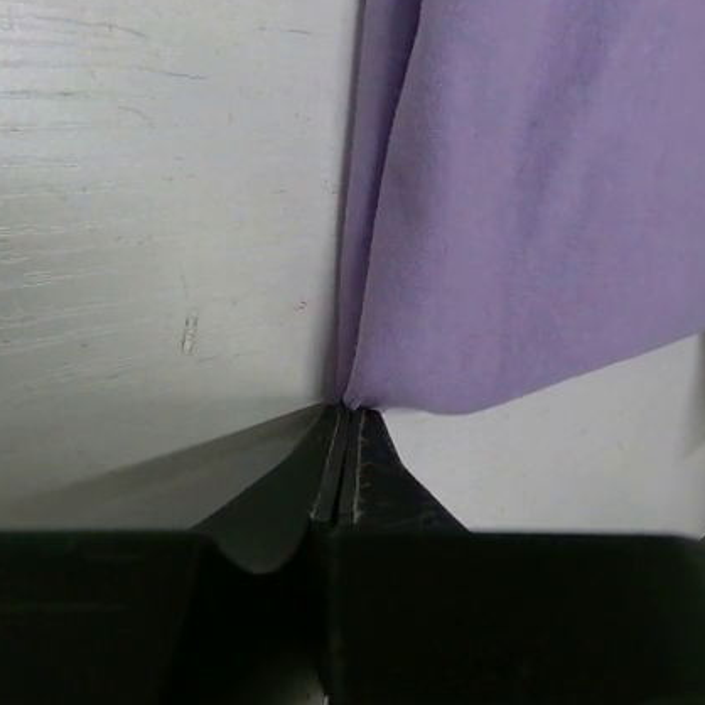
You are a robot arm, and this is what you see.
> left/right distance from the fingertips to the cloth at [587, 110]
right: 6 cm
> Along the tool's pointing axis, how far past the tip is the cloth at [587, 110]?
roughly 7 cm
